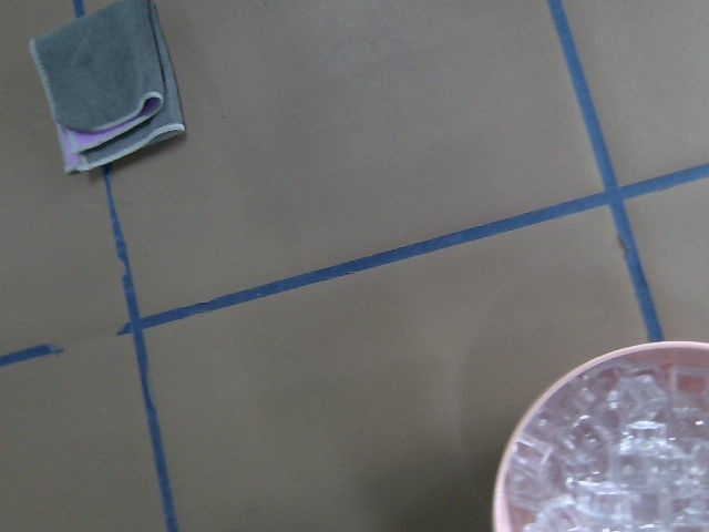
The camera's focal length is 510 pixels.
The point at column 441, row 278 is how far from the camera?
(A) 8.9 in
(B) 15.9 in
Answer: (B) 15.9 in
Let me check the distance from the point at column 402, row 146 to the point at column 88, row 297.
(A) 22.3 in
(B) 12.0 in
Answer: (B) 12.0 in
How far is the point at column 124, row 443 from the point at column 473, row 184?
(A) 10.0 in
(B) 20.6 in
(C) 7.0 in
(D) 14.4 in
Answer: (D) 14.4 in
Give the depth of the point at column 88, row 297 relative to the camera.
(A) 9.0 in
(B) 4.5 in
(C) 17.9 in
Answer: (C) 17.9 in
Compute the depth of the point at column 331, row 494 in camera coordinates.
(A) 3.7 in
(B) 7.7 in
(C) 16.0 in
(D) 1.8 in
Answer: (C) 16.0 in
What is the direct line distance between the point at column 331, row 494 and the point at column 441, row 278?
(A) 7.6 in
(B) 21.4 in
(C) 12.7 in
(D) 4.5 in
Answer: (A) 7.6 in
I need to know if the point at column 473, row 184 is closer than 11 in to the camera.
(A) No
(B) Yes
Answer: (A) No
Depth to the point at column 84, row 273, please.
(A) 12.5 in
(B) 25.9 in
(C) 18.0 in
Answer: (C) 18.0 in
